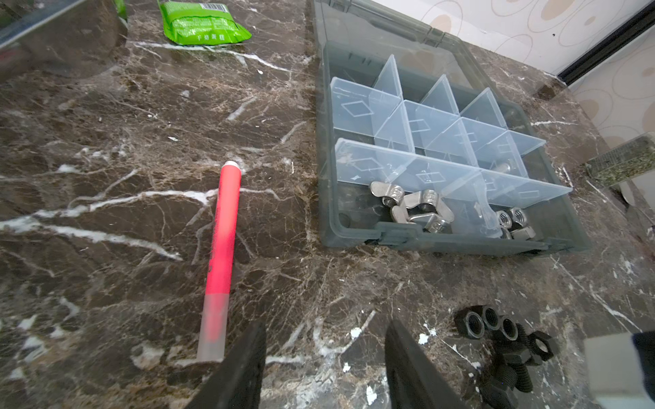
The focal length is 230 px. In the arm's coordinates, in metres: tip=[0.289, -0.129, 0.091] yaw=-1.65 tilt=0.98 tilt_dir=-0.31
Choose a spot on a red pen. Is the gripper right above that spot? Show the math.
Red pen: at (219, 274)
Where the gripper would land: (285, 334)
Gap right in the picture ≈ -0.050 m
Gap up in the picture ≈ 0.034 m
Picture right, in the arm's axes = (cos(yaw), sin(yaw)) = (cos(-1.65), sin(-1.65)) = (-0.079, -0.997)
Picture up, in the arm's axes = (-sin(yaw), cos(yaw)) = (0.997, -0.079)
Move = gap right × picture right + gap up × picture up = -0.050 × (-0.079, -0.997) + 0.034 × (0.997, -0.079) = (0.038, 0.047) m
New position = tip + move = (0.289, -0.129) + (0.038, 0.047) = (0.327, -0.082) m
Length of the move = √(0.038² + 0.047²) = 0.060 m
Lined up (within 0.02 m)? 0.060 ≥ 0.02, so no
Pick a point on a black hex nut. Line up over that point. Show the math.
Black hex nut: at (537, 335)
Where the gripper would land: (285, 334)
Gap right in the picture ≈ 0.242 m
Gap up in the picture ≈ -0.006 m
Picture right, in the arm's axes = (cos(yaw), sin(yaw)) = (cos(-1.65), sin(-1.65)) = (-0.079, -0.997)
Picture up, in the arm's axes = (-sin(yaw), cos(yaw)) = (0.997, -0.079)
Move = gap right × picture right + gap up × picture up = 0.242 × (-0.079, -0.997) + (-0.006) × (0.997, -0.079) = (-0.025, -0.241) m
New position = tip + move = (0.289, -0.129) + (-0.025, -0.241) = (0.264, -0.370) m
Length of the move = √((-0.025)² + (-0.241)²) = 0.242 m
Lined up before the move (within 0.02 m)? 0.242 ≥ 0.02, so no
